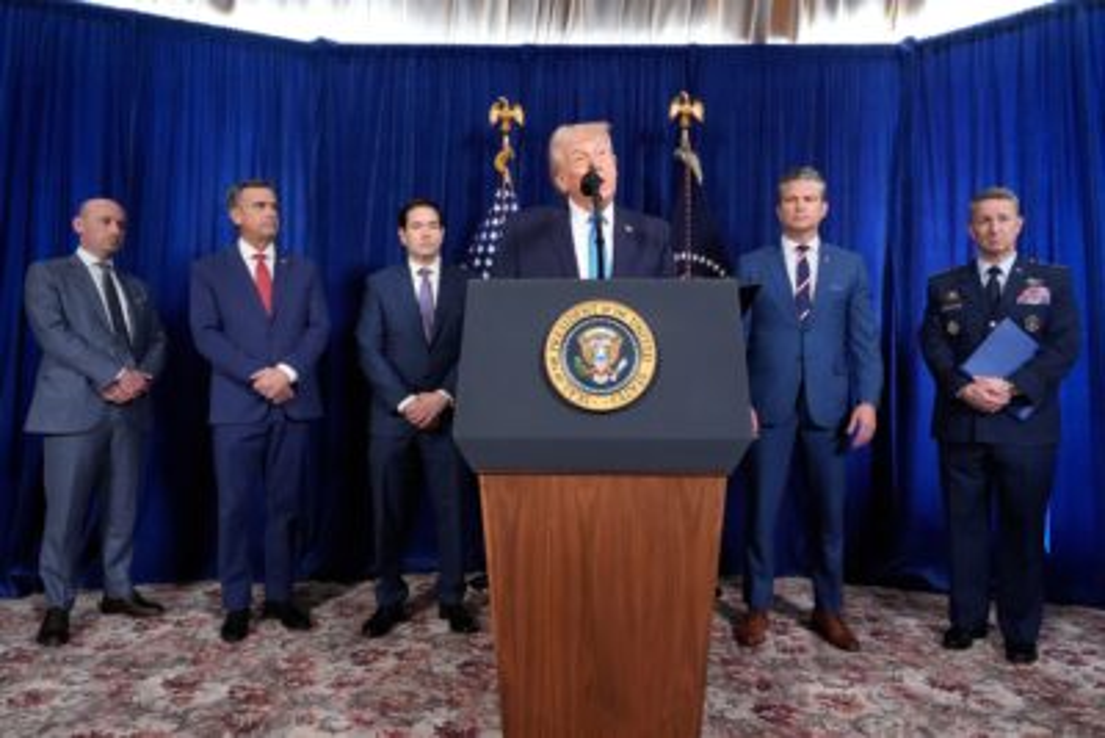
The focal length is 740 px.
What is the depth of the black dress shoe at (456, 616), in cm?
304.2
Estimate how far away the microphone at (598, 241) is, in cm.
212.5
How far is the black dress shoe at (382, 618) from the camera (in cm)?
300.2
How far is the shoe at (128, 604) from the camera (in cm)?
322.1
